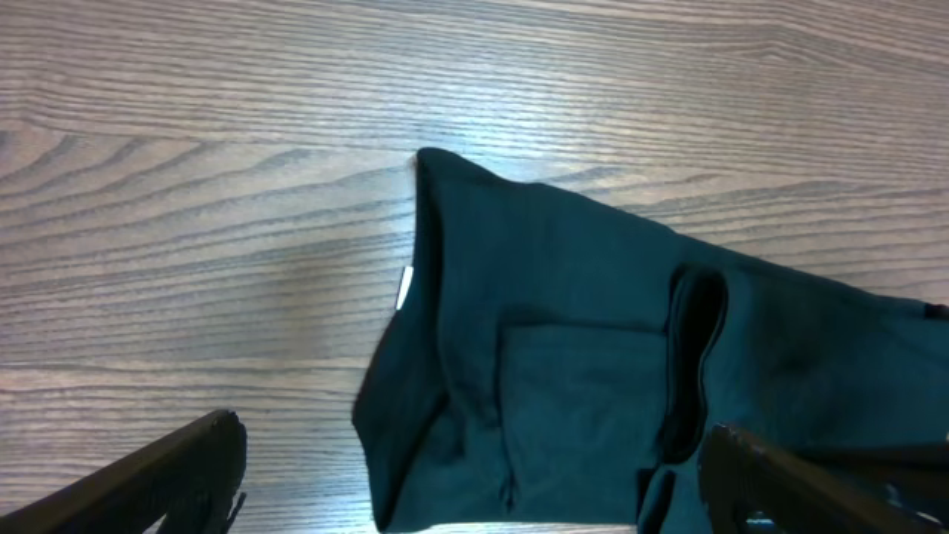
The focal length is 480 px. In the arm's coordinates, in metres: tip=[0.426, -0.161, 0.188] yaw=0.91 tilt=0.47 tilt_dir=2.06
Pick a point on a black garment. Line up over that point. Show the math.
Black garment: at (590, 334)
Where the gripper would land: (408, 314)
Error right in the image ≈ 0.112 m
Error up in the image ≈ -0.012 m
Image right, in the arm's axes = (cos(yaw), sin(yaw)) = (cos(0.91), sin(0.91)) = (0.614, 0.790)
Image up, in the arm's axes = (-sin(yaw), cos(yaw)) = (-0.790, 0.614)
Move = error right · image right + error up · image up = 0.112 · (0.614, 0.790) + (-0.012) · (-0.790, 0.614) = (0.078, 0.081) m
Goal = tip + move = (0.426, -0.161) + (0.078, 0.081) = (0.504, -0.080) m
Length of the move = √(0.078² + 0.081²) = 0.112 m
Lined up already (within 0.02 m)? 0.112 ≥ 0.02, so no
